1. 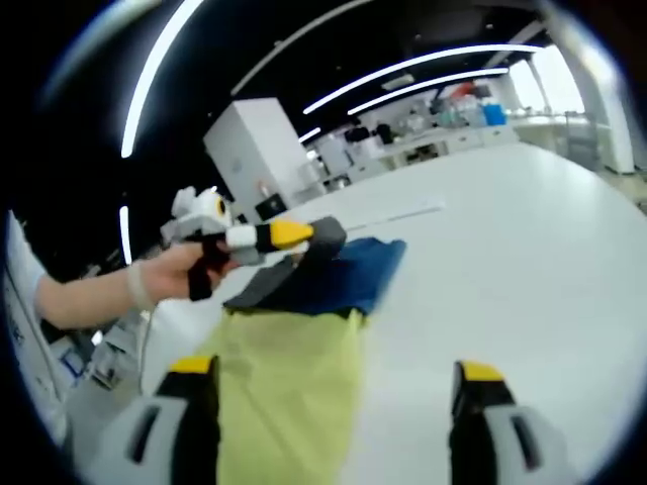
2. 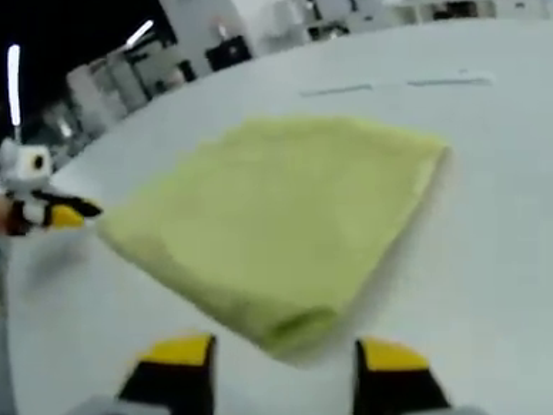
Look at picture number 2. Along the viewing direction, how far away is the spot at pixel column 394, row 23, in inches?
71.7
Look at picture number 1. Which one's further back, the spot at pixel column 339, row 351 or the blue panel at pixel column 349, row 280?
blue panel at pixel column 349, row 280
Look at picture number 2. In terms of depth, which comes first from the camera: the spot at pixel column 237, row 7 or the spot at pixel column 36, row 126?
spot at pixel column 237, row 7
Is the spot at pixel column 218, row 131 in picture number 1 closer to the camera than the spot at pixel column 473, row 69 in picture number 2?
Nope
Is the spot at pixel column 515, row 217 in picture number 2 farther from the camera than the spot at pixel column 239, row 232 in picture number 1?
Nope
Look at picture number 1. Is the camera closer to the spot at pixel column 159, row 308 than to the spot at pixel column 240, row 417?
Nope
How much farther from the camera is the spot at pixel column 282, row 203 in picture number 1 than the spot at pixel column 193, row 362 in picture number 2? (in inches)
105.9
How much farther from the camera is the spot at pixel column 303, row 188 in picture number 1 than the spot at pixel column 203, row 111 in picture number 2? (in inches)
81.2
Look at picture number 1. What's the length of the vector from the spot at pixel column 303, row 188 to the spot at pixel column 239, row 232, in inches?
107.1
